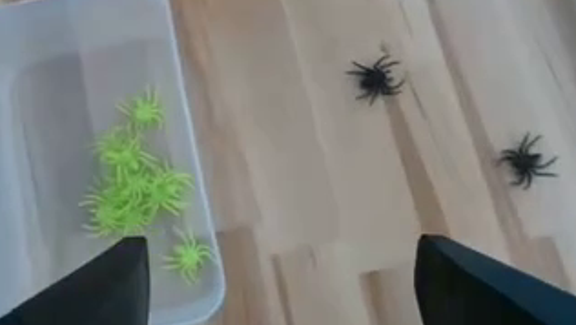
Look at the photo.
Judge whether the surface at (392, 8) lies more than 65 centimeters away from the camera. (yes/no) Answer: No.
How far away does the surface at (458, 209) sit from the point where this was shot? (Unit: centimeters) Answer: About 35.7 centimeters from the camera.
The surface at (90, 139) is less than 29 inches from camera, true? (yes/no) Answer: Yes.
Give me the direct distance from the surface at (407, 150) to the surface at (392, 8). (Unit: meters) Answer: About 0.092 meters, straight-line.
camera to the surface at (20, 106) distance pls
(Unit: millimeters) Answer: Estimated at 364 millimeters.
